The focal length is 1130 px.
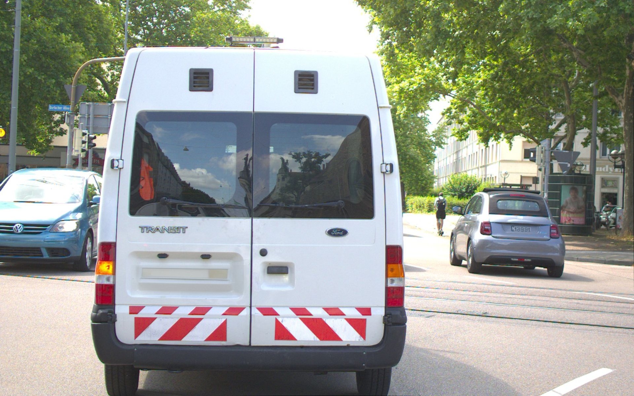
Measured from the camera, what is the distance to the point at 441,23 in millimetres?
34159

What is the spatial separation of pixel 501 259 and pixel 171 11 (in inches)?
2278

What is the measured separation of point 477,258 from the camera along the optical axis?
68.0 ft

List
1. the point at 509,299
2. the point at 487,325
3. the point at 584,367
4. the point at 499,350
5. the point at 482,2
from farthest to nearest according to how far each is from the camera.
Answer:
the point at 482,2
the point at 509,299
the point at 487,325
the point at 499,350
the point at 584,367

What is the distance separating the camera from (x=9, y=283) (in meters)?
14.8

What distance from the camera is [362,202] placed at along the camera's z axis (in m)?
7.67

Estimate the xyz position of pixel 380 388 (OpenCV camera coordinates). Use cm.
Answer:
(43, 125, 734)

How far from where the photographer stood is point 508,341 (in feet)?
36.2

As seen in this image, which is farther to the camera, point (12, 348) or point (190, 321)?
point (12, 348)

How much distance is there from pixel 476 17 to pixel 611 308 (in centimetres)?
2767

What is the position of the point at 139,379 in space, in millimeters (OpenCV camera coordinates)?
(-1136, 1192, 7317)

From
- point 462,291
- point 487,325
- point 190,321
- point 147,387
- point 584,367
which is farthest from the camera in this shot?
point 462,291

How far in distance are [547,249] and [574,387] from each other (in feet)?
36.2

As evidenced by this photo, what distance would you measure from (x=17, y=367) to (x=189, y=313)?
104 inches

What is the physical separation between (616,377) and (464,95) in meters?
52.3

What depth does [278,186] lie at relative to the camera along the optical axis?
936 centimetres

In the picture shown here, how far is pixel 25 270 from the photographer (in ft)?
54.2

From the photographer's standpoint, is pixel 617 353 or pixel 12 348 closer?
pixel 12 348

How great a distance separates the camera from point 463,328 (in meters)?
11.8

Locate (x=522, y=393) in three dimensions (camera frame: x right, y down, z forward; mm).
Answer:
(1519, 1453, 8293)

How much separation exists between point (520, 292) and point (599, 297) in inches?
43.0

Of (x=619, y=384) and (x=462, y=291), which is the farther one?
(x=462, y=291)

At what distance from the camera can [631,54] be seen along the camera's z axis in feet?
139
